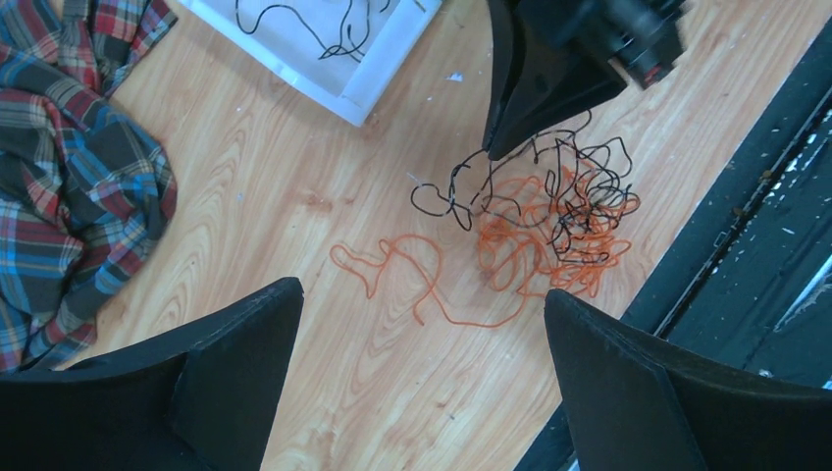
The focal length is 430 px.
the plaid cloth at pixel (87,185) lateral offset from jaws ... left 33 cm
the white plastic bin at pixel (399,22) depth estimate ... 32 cm
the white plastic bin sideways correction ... left 2 cm
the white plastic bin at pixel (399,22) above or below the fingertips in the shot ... above
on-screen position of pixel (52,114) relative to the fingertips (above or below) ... above
